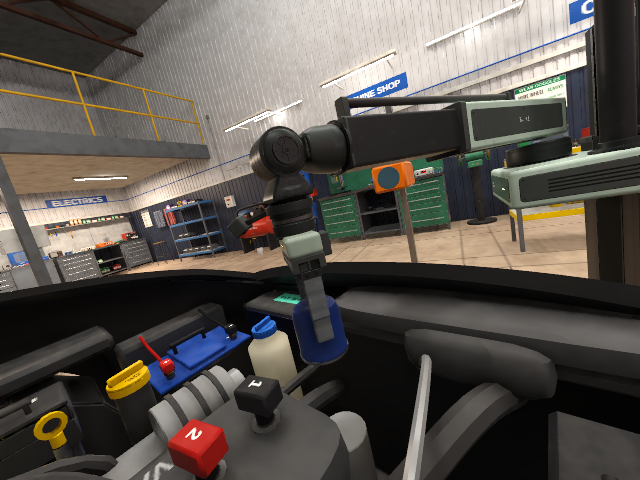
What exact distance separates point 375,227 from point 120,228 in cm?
818.1

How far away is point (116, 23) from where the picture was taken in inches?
245.01

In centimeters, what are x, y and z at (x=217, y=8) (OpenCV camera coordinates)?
(-215.2, -486.1, 548.1)

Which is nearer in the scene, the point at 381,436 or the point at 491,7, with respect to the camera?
the point at 381,436

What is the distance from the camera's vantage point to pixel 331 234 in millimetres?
4875

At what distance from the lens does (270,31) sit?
5.10 m

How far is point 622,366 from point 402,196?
1980 millimetres

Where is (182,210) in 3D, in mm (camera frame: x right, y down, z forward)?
(-3969, -851, 7534)

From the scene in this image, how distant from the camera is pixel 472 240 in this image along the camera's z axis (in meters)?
3.17

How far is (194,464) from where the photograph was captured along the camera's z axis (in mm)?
240

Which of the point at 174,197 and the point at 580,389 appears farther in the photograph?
the point at 174,197

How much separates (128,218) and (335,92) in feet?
25.86

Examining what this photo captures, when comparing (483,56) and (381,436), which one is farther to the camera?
(483,56)

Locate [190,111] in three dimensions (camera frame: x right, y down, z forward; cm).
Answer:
(-321.7, -319.2, 648.4)

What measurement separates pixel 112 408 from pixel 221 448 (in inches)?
25.31

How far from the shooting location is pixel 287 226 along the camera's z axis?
357 millimetres

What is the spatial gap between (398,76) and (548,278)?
4918 mm

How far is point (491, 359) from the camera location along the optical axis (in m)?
0.35

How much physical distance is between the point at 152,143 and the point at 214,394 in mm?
6294

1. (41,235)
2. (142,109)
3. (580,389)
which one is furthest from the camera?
(142,109)

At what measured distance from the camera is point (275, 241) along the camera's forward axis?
5.93m

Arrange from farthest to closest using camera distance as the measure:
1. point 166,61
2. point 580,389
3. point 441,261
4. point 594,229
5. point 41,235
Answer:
point 166,61
point 41,235
point 441,261
point 594,229
point 580,389

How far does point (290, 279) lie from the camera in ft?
2.50
